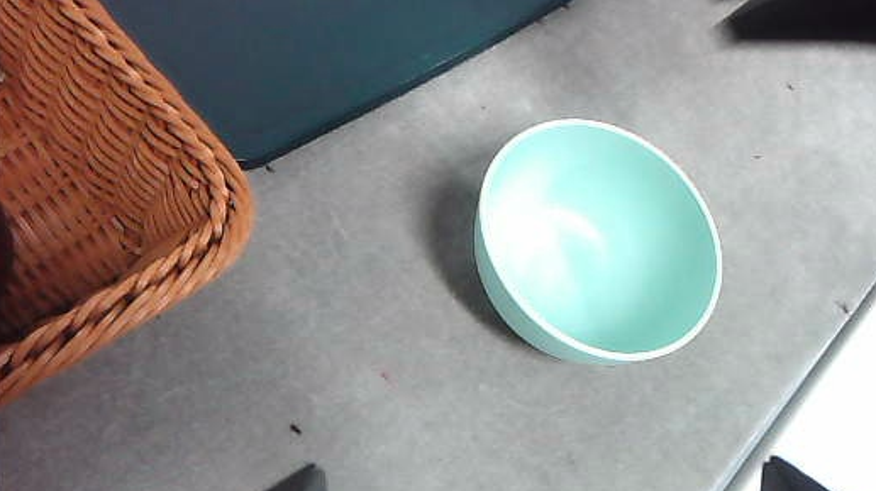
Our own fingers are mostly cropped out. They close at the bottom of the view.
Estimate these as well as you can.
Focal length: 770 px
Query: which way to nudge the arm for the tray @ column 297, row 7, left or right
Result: left
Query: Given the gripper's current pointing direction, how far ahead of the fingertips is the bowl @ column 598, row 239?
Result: 29.4 cm
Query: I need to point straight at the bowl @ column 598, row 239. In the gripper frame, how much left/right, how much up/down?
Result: right 2.7 cm, down 4.5 cm
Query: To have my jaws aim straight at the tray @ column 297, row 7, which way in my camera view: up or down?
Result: up
